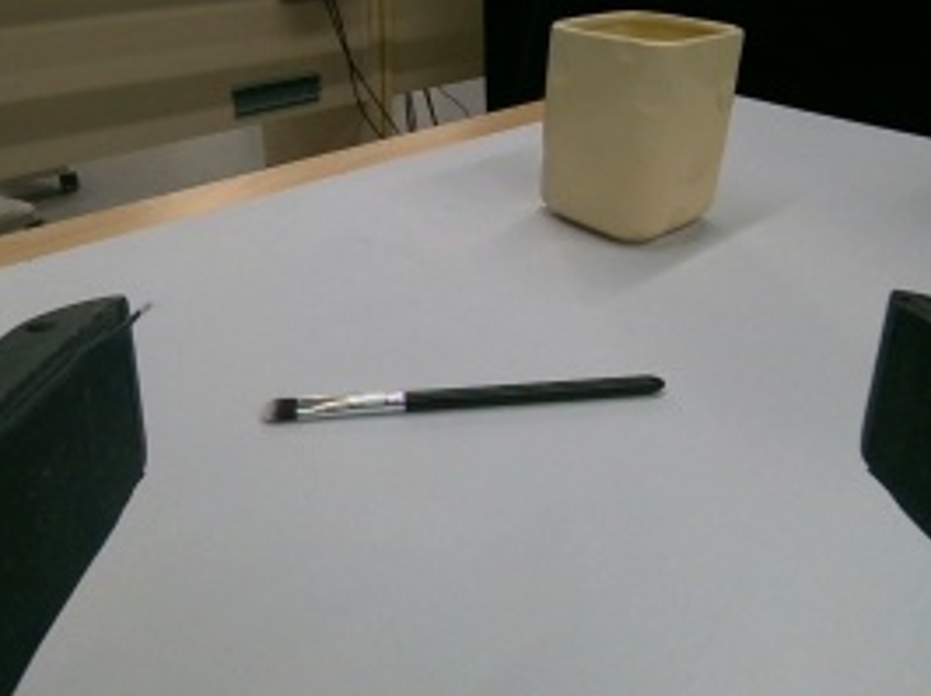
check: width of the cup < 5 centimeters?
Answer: no
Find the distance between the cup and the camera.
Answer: 37.9 centimeters
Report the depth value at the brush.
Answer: 29.1 centimeters
